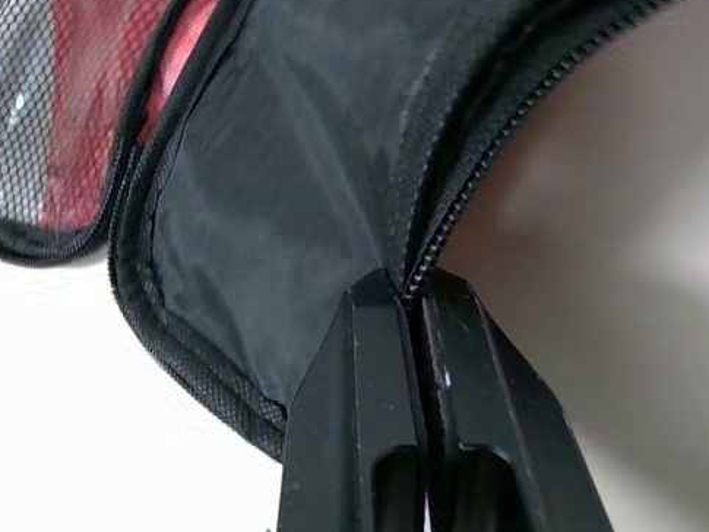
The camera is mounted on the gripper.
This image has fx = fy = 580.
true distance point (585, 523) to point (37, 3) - 232 millimeters
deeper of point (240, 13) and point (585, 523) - point (240, 13)
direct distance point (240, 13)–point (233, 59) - 14 millimeters
